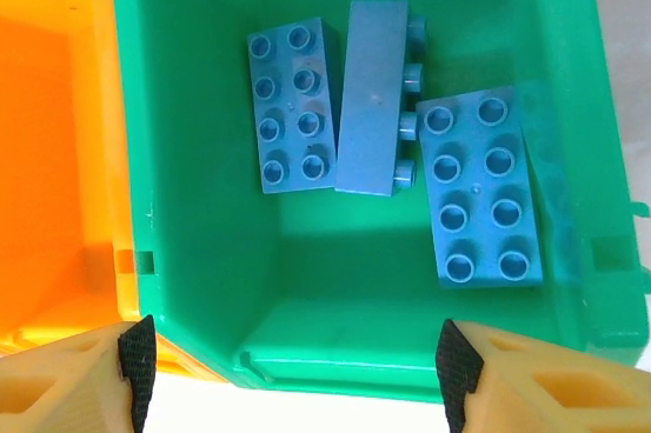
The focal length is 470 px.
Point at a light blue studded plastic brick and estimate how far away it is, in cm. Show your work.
Pixel: (471, 132)
Endpoints: (465, 95), (492, 286)
Apparent span = √((492 − 465)² + (286 − 95)²) = 193 px
Real span ≈ 6.2 cm
Depth = focal length × real span / apparent span = 470 × 6.2 / 193 = 15.1 cm
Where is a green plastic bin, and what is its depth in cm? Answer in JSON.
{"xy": [300, 291], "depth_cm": 19.4}
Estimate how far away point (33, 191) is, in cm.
22.9
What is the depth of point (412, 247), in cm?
17.6
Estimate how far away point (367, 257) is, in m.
0.184
